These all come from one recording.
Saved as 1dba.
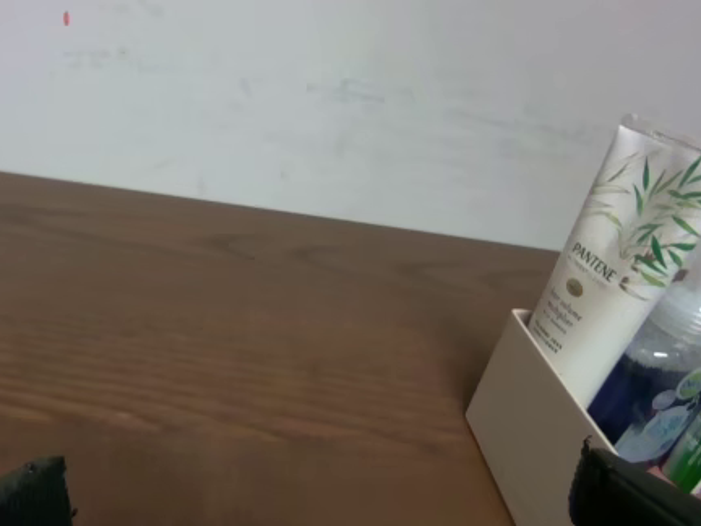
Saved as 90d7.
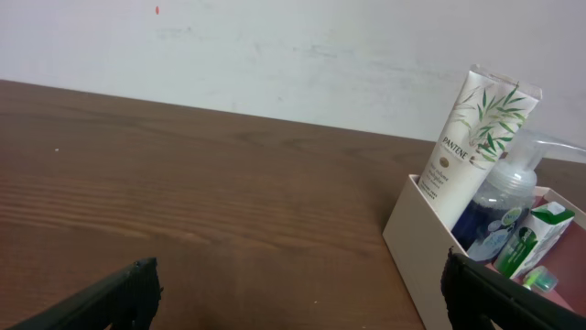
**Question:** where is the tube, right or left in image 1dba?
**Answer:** right

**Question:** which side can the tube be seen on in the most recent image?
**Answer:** right

